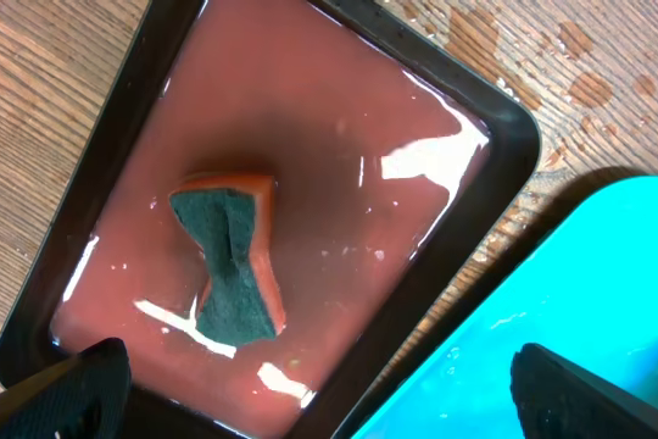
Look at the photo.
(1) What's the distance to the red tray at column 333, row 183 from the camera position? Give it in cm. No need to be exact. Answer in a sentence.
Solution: The scene depth at the red tray at column 333, row 183 is 23 cm.
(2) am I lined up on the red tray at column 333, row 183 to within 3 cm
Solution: yes
